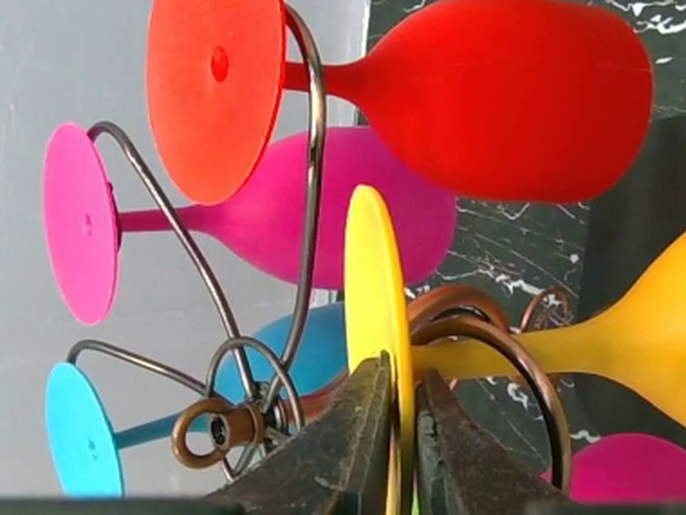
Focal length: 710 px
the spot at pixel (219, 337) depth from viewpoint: 68.4cm
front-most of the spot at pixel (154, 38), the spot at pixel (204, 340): the spot at pixel (154, 38)
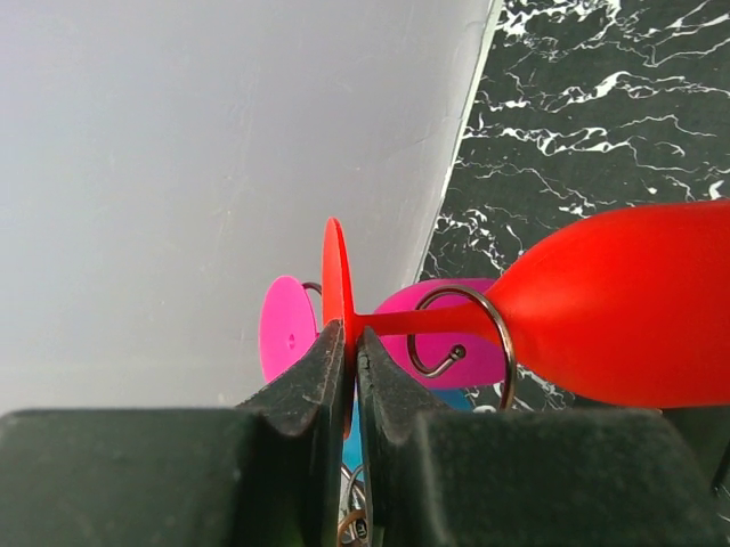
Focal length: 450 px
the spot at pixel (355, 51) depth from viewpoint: 52.5cm
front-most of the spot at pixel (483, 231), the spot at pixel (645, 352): the spot at pixel (645, 352)
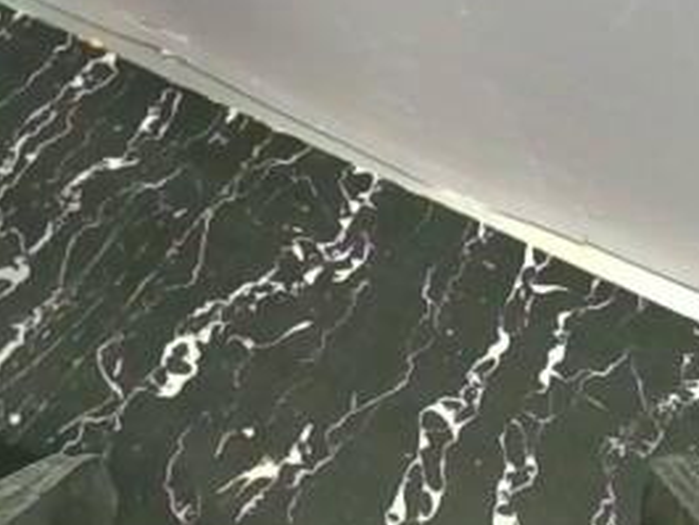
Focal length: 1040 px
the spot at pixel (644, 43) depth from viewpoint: 53.9cm
